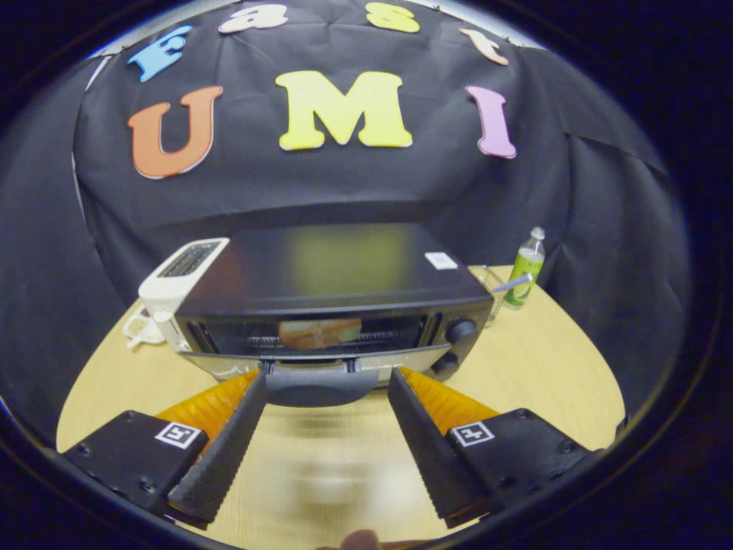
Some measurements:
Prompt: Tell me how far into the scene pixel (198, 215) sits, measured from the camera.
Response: roughly 566 mm

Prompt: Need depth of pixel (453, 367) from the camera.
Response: roughly 281 mm

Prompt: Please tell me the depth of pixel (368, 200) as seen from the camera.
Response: roughly 669 mm

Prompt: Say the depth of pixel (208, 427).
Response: roughly 67 mm

